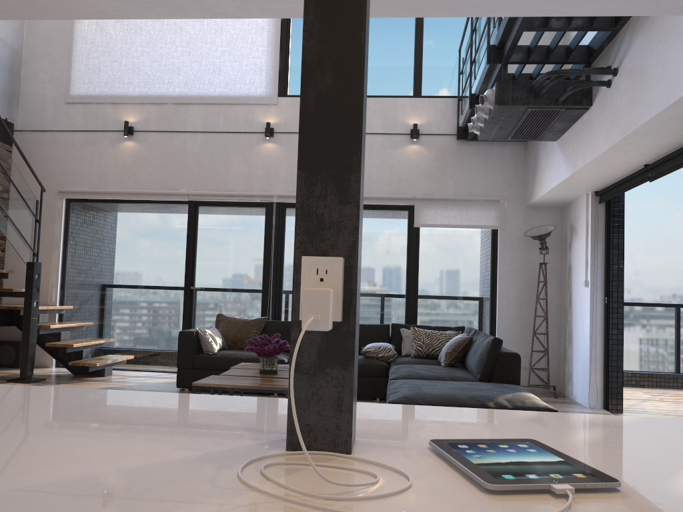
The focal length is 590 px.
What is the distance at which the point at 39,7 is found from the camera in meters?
2.70

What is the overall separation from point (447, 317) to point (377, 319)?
0.81m

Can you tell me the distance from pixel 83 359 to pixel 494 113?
4.96m

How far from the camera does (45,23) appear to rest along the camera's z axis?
7319 mm

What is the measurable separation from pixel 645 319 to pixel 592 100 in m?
4.15

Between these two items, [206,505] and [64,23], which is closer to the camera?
[206,505]

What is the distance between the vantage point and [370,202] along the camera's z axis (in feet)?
22.4

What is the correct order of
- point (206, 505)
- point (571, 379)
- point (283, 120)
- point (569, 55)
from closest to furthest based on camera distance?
point (206, 505) → point (569, 55) → point (571, 379) → point (283, 120)

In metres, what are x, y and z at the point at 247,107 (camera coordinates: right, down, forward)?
(-1.12, -1.88, 7.03)

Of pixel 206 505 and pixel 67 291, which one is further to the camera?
pixel 67 291

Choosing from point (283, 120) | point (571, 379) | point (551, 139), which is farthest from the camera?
point (283, 120)

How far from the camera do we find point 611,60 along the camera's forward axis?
4.11 m

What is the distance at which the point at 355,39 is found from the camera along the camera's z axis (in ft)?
3.03

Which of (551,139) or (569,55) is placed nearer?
(569,55)

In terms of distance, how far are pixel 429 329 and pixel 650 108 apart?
3.32 metres

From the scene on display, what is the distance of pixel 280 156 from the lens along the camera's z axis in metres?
6.96

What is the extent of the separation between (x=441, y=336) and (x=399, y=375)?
1370mm

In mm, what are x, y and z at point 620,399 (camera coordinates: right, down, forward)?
(2607, 1251, 5523)

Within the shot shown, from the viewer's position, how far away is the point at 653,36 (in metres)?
3.43

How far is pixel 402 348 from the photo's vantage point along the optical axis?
238 inches

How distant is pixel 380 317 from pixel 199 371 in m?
2.20

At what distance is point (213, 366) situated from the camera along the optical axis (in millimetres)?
5629

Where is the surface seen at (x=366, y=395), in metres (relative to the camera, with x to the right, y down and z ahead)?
(0.23, 1.21, 5.49)
